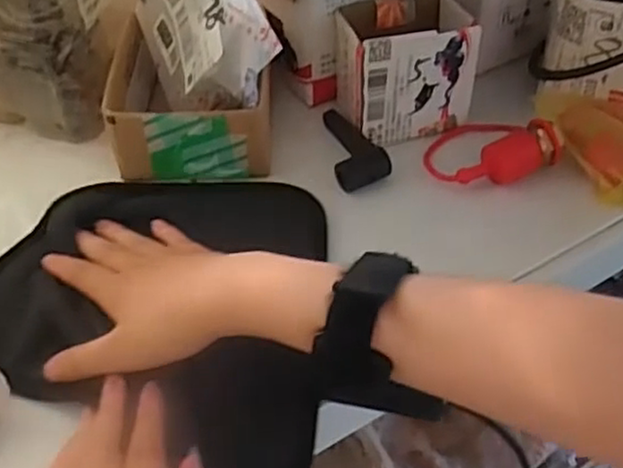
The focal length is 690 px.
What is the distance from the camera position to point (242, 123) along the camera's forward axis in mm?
442

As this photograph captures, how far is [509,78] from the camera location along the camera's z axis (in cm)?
51.9

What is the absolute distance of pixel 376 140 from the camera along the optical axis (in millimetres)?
490

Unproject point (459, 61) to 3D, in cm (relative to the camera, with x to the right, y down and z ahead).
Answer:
(10.0, -11.6, 45.9)

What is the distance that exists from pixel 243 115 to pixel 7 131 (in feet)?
0.666

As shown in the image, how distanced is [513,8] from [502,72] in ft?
0.155

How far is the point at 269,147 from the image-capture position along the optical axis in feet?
1.583

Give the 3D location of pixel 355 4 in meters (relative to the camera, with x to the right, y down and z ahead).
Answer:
(0.030, -0.159, 0.476)

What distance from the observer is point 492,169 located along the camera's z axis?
0.456m

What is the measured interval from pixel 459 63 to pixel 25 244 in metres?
0.307

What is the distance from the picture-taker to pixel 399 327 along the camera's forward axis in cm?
27.6

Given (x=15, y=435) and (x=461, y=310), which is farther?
(x=15, y=435)

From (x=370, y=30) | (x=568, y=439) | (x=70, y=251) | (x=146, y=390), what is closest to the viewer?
(x=568, y=439)

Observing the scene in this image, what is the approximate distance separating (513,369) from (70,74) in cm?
36.1

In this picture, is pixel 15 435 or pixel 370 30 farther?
pixel 370 30

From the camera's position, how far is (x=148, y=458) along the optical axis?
1.055ft

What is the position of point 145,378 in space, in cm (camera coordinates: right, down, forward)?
(-8.6, 7.5, 36.0)

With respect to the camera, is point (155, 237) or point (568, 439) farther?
point (155, 237)

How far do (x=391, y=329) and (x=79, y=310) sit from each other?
0.204 m

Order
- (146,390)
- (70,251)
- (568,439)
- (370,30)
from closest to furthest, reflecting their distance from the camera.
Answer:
(568,439) → (146,390) → (70,251) → (370,30)

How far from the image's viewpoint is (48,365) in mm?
378

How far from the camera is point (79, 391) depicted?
0.384 meters

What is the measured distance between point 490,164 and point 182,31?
22.4 centimetres
